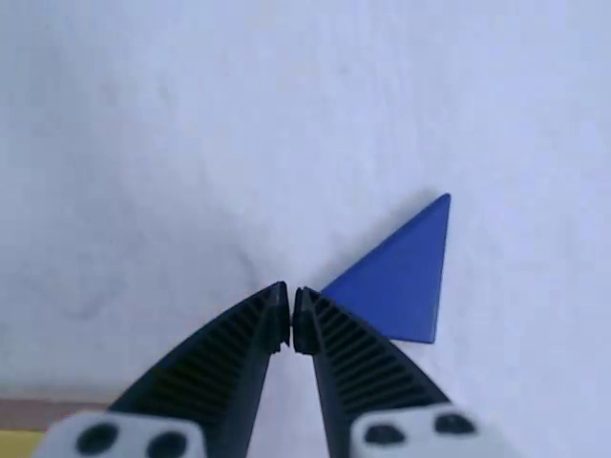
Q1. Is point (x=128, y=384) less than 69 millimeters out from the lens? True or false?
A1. false

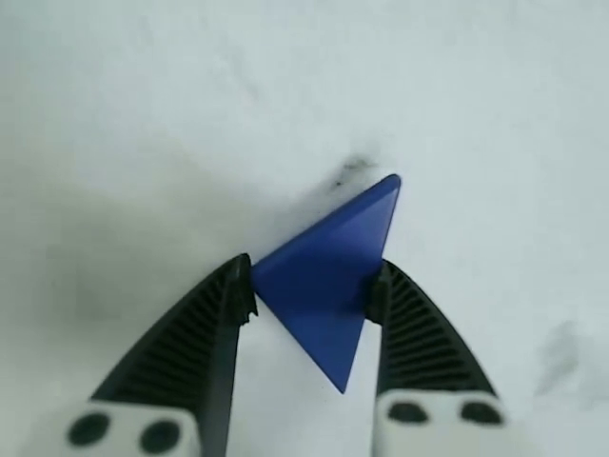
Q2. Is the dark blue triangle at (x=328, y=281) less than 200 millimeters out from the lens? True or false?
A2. true

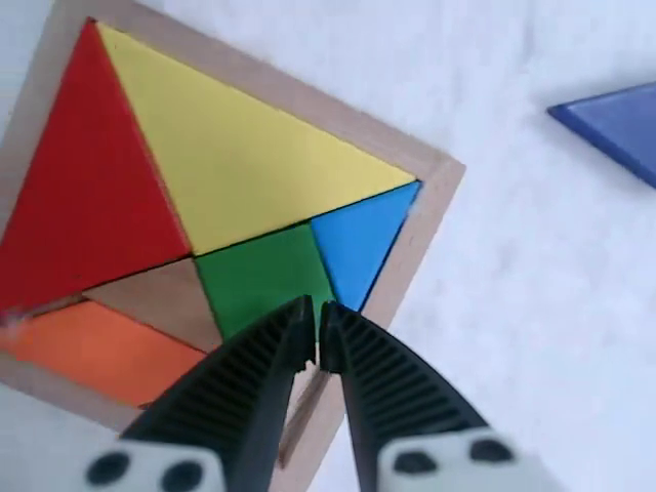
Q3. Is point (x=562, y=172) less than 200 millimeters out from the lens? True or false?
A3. true

